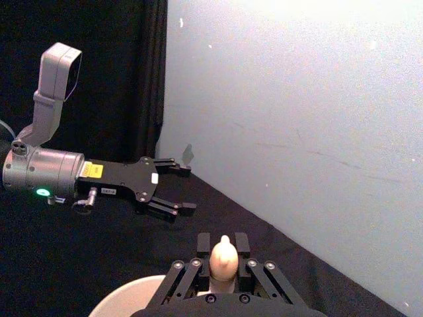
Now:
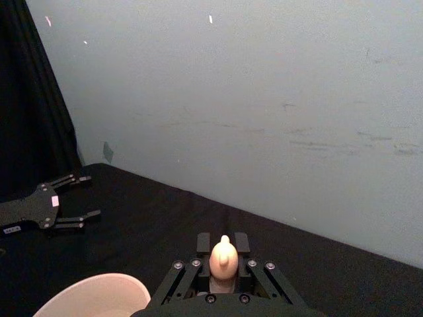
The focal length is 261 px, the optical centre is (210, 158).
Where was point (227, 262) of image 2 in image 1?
moved
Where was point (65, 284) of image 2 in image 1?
[127, 271]
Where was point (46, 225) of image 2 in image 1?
[142, 199]
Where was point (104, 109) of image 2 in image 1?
[202, 112]
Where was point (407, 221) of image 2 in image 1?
out of view
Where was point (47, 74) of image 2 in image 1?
[160, 68]
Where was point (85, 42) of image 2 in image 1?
[210, 46]
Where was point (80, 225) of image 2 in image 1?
[174, 213]
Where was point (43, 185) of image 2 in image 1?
[146, 159]
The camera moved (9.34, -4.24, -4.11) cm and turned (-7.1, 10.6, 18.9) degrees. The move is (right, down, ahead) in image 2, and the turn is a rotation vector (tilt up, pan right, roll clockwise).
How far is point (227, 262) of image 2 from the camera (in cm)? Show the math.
Match in image 1: it moved, so can't triangulate
Depth ≈ 13.5 cm
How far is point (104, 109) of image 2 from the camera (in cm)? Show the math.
Match in image 1: (202, 112)
Lens distortion: small
With the camera's turn undone = (202, 112) rotated by (7.1, -10.6, -18.9) degrees = (132, 90)
Parallax in x = 132 - 104 = 28 px
Pixels from centre = 132 - 210 = -78 px
Depth = (focal length * move right - pixels from centre * move ahead) / parallax = (261 * 9.34 - (-78) * (-4.11)) / 28 = (2437.74 - 320.58) / 28 = 2117.16 / 28 = 75.6 cm
